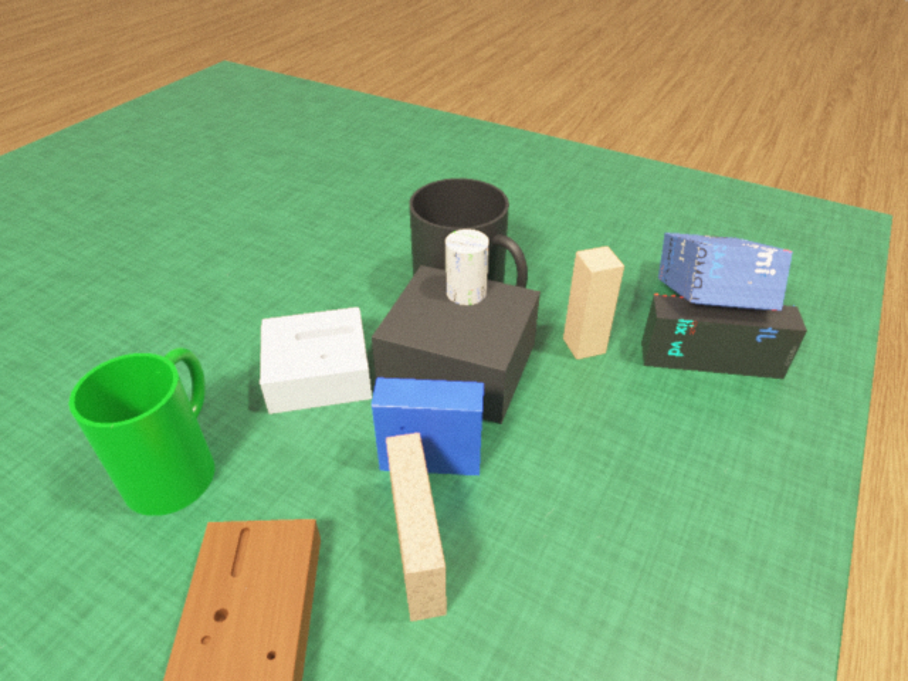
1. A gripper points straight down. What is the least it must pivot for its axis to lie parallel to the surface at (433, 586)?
0 degrees.
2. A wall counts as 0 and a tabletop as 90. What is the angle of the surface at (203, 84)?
90 degrees.
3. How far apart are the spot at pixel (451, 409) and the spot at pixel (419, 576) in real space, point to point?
4.5in.
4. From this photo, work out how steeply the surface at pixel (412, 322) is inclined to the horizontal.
0 degrees.
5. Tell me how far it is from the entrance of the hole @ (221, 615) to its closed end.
0.4in.
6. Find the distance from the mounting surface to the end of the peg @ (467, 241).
2.1in.
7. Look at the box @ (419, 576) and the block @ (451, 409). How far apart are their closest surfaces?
0.4in.
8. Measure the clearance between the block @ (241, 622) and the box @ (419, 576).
2.1in.
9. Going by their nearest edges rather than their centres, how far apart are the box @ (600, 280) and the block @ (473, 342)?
1.1in.
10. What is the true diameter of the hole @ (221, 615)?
0.3in.
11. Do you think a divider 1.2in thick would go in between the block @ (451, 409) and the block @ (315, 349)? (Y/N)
Y.
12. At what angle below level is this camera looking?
42 degrees.
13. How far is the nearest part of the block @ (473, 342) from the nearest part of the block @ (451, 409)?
1.2in.
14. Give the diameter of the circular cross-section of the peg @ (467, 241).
1.3in.
